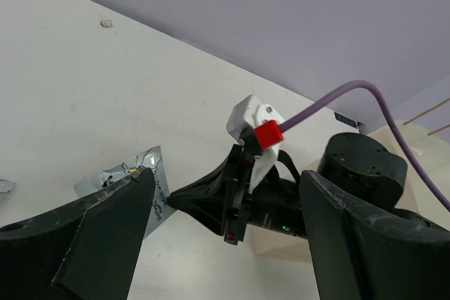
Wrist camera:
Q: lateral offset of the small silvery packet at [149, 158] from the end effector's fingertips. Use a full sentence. Seen from the wrist camera, the small silvery packet at [149, 158] is offset from the fingertips by 9.7 cm to the left.
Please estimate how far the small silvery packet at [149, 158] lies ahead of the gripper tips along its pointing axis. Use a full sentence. Looking down the gripper's axis, the fingertips are behind the small silvery packet at [149, 158] by 12.5 cm.
